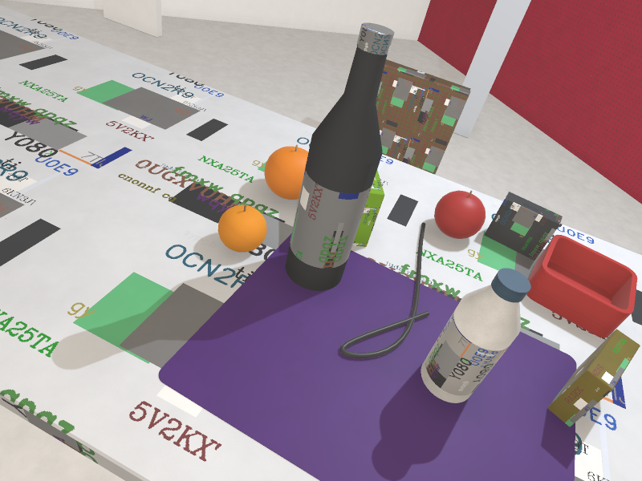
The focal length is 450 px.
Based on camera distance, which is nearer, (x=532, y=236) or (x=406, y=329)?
(x=406, y=329)

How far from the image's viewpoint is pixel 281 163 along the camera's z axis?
2.102 feet

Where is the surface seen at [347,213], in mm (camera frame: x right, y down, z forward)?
(29, -29, 480)

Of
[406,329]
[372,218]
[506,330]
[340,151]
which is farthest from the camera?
[372,218]

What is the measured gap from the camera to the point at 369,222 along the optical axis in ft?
1.999

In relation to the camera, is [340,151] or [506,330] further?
[340,151]

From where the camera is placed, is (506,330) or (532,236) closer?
(506,330)

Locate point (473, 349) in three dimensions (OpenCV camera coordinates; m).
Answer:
(0.143, 0.102, 0.417)

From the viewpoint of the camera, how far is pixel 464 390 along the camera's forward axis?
1.499 feet

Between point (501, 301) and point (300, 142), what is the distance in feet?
1.767

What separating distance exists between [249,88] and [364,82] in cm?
236.3

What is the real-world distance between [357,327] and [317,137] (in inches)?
8.85

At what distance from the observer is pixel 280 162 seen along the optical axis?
25.27 inches

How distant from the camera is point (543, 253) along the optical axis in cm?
66.1

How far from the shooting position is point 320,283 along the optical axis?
0.547 meters

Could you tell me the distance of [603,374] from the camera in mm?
442

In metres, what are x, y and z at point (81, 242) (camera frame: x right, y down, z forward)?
(-0.290, 0.002, 0.540)

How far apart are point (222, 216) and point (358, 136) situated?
8.53 inches

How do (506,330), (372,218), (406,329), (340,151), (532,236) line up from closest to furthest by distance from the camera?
1. (506,330)
2. (340,151)
3. (406,329)
4. (372,218)
5. (532,236)

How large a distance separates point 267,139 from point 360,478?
0.595 meters

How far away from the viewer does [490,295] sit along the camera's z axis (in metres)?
0.402

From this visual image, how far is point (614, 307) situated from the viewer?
0.568 metres

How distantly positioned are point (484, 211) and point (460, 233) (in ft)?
0.162
